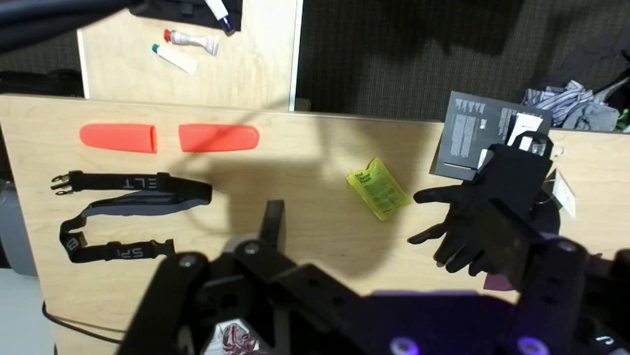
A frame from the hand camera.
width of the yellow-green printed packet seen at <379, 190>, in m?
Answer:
around 0.058m
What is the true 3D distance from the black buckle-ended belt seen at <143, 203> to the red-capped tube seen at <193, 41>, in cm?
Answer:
around 26.4cm
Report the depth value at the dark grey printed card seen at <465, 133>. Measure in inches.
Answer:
around 21.2in
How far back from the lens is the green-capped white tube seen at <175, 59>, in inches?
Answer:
around 22.7in
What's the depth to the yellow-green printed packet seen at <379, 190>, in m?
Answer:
around 0.563m
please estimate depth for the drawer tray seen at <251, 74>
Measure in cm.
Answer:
around 58.9cm
